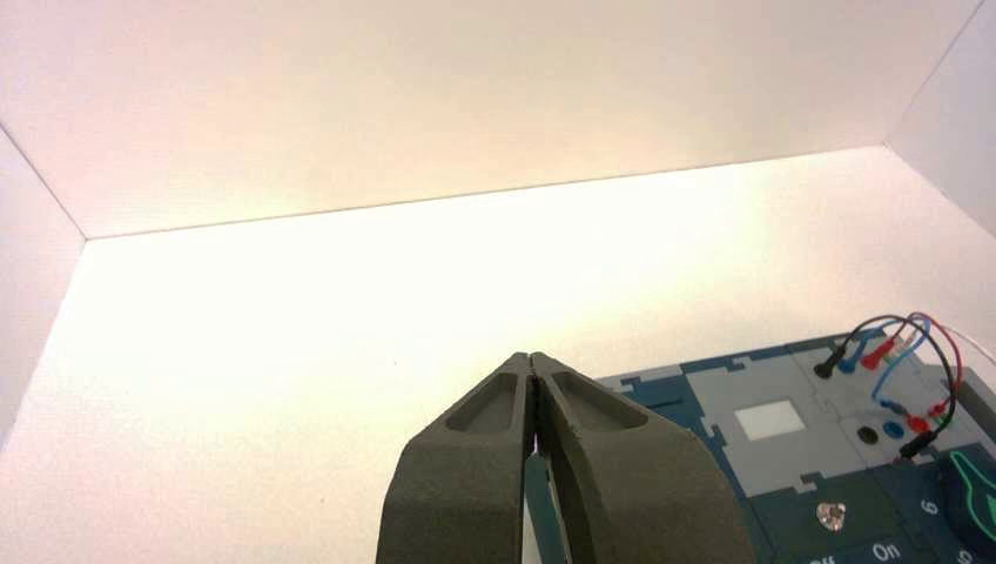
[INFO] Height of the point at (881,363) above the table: 8.8 cm
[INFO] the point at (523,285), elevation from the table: 0.0 cm
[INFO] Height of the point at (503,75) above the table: 15.6 cm
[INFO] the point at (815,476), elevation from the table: 8.7 cm
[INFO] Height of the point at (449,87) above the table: 14.7 cm
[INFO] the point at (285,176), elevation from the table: 5.6 cm
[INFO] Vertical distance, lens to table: 43.9 cm
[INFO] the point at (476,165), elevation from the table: 4.3 cm
